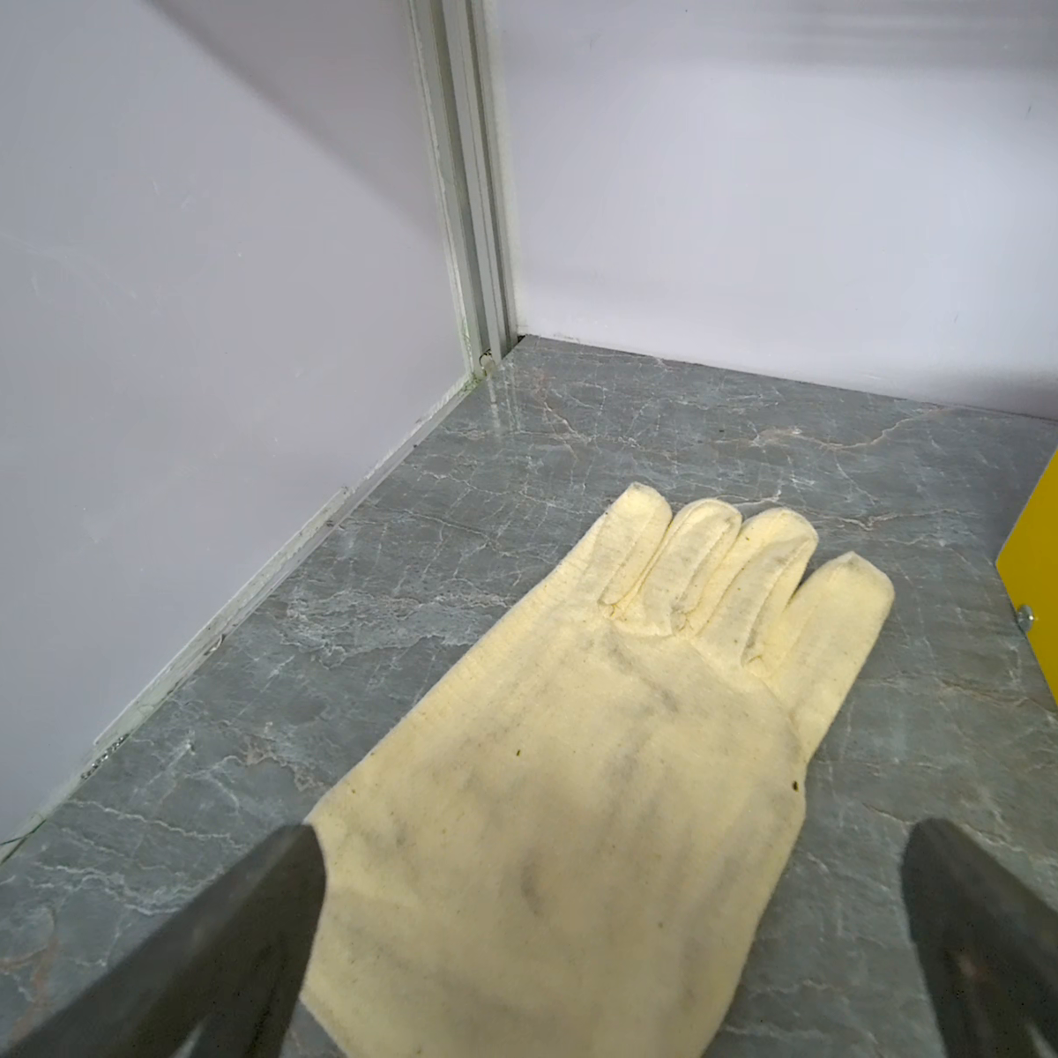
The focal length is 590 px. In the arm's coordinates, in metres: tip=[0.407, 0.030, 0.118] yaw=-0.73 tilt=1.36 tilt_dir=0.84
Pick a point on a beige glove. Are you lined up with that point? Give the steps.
Beige glove: pixel (558, 835)
Going straight down, the gripper lands at: (600, 1041)
Error right in the picture: about -0.014 m
Error up in the picture: about 0.050 m
Picture right, in the arm's axes = (cos(yaw), sin(yaw)) = (cos(-0.73), sin(-0.73)) = (0.745, -0.667)
Picture up, in the arm's axes = (-sin(yaw), cos(yaw)) = (0.667, 0.745)
Move = error right * picture right + error up * picture up = -0.014 * (0.745, -0.667) + 0.050 * (0.667, 0.745) = (0.023, 0.047) m
New position = tip + move = (0.407, 0.030) + (0.023, 0.047) = (0.430, 0.077) m
Distance to move = sqrt(0.023^2 + 0.047^2) = 0.052 m
Lined up (within 0.02 m)? 0.052 >= 0.02, so no
